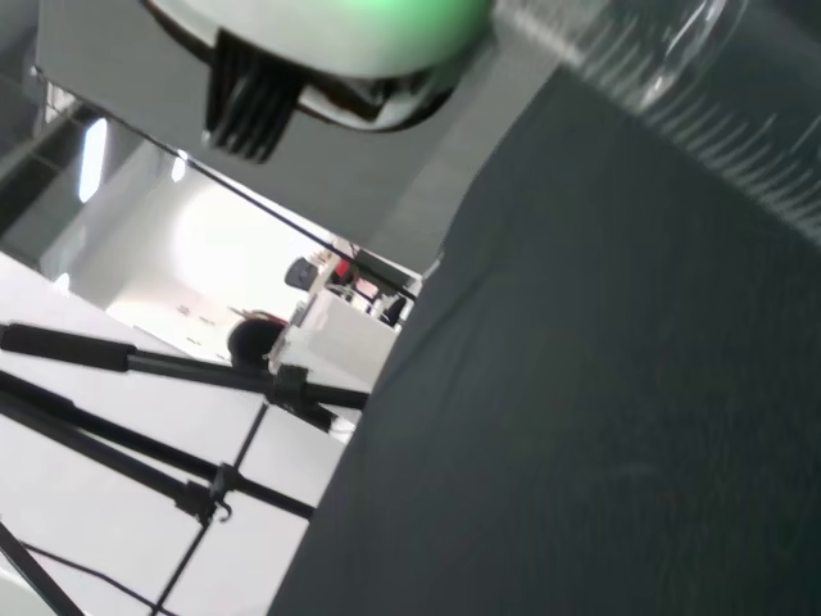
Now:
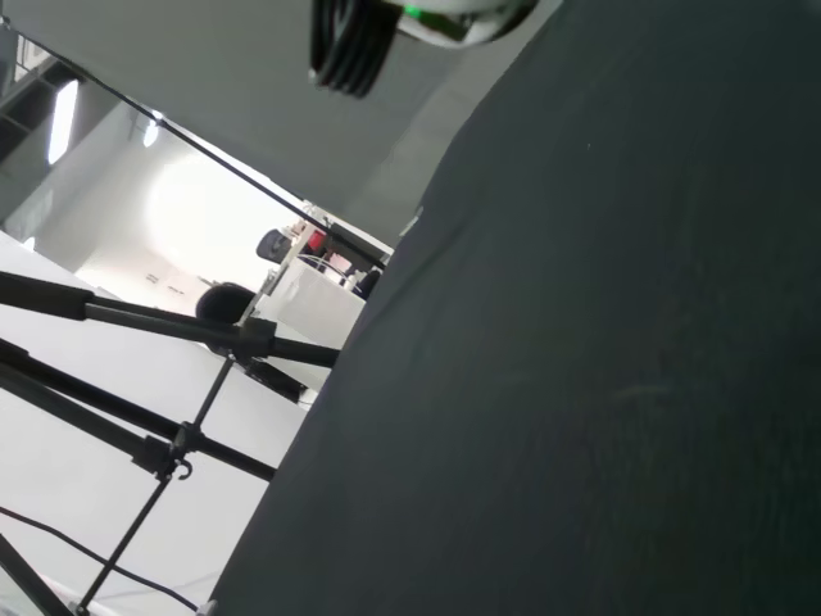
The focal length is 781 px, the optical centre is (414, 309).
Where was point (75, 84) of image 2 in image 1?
[103, 122]
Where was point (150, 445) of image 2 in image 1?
[191, 490]
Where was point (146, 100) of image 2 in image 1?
[171, 141]
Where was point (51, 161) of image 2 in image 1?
[83, 198]
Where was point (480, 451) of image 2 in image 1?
[502, 516]
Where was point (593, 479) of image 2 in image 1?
[600, 555]
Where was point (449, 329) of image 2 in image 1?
[472, 386]
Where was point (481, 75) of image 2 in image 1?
[499, 106]
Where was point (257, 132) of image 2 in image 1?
[282, 169]
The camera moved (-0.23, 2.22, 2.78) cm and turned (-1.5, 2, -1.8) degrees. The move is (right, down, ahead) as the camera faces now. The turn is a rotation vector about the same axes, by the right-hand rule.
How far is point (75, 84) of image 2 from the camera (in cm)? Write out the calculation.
In image 1: (103, 122)
Lens distortion: small
With the camera's turn undone = (103, 122) rotated by (1.5, -2, 1.8) degrees = (75, 87)
Shift in y = 87 − 84 = 3 px, too small to triangulate
Depth by eye ≈ 661.7 cm
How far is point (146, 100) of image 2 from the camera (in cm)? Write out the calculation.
In image 1: (171, 141)
Lens distortion: small
With the camera's turn undone = (171, 141) rotated by (1.5, -2, 1.8) degrees = (145, 109)
Shift in y = 109 − 100 = 9 px, too small to triangulate
Depth by eye ≈ 232.0 cm
